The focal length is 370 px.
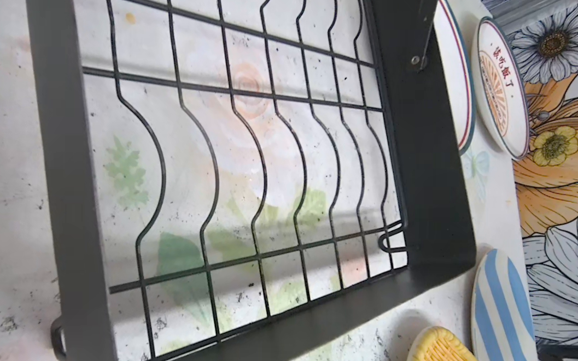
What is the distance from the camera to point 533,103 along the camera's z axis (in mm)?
766

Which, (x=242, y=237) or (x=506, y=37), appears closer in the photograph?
(x=242, y=237)

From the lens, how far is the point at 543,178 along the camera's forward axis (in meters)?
0.73

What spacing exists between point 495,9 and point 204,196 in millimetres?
782

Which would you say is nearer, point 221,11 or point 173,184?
point 173,184

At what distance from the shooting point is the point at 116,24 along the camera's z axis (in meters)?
0.18

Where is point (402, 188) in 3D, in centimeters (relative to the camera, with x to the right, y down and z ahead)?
(8.9, 0.8, 33.3)

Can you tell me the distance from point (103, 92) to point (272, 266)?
5.43 inches

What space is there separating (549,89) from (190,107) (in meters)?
0.74

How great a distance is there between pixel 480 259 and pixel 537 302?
0.27m

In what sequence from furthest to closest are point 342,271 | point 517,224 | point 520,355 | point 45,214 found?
point 517,224 > point 520,355 > point 342,271 > point 45,214

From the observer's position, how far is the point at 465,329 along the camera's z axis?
0.45m

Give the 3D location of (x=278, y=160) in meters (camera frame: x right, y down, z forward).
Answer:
(-0.010, -0.012, 0.256)

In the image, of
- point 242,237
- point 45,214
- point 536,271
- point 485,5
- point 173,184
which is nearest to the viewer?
point 45,214

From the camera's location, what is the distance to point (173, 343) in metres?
0.18

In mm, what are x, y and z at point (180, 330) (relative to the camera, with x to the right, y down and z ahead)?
(-57, 74, 180)

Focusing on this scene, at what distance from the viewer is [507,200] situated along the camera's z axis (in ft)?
2.08

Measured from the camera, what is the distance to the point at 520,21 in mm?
794

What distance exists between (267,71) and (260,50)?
1.4 centimetres

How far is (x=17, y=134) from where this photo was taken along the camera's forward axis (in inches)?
5.55

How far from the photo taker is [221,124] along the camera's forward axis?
22.1 centimetres

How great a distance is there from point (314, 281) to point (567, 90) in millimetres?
668

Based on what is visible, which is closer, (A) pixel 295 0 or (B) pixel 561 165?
(A) pixel 295 0
